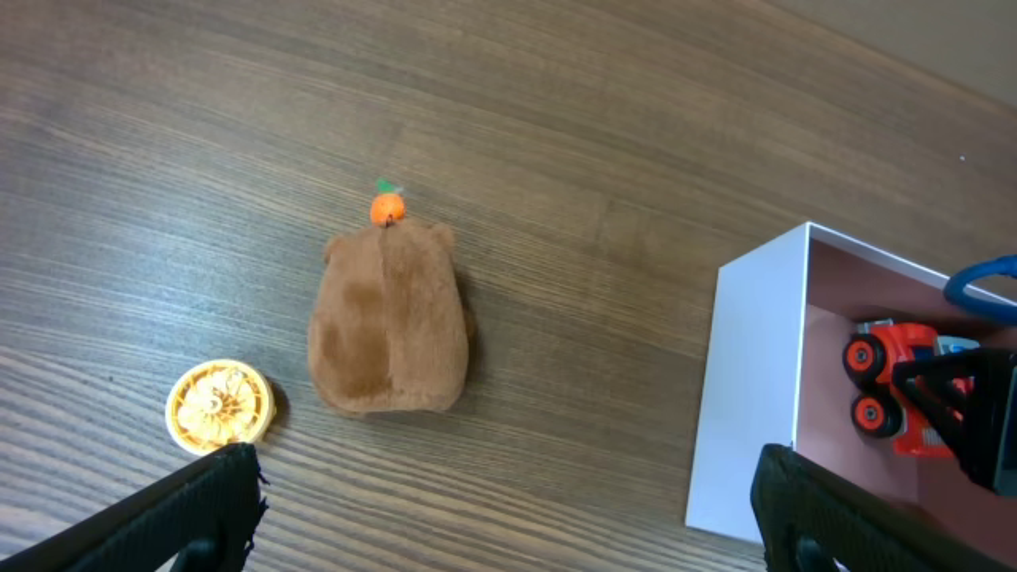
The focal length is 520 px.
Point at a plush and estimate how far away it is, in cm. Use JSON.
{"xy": [386, 331], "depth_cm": 25.2}
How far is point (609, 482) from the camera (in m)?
0.331
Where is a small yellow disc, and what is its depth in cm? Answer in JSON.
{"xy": [220, 404], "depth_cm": 27.2}
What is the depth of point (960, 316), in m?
0.364
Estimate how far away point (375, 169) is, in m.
0.358
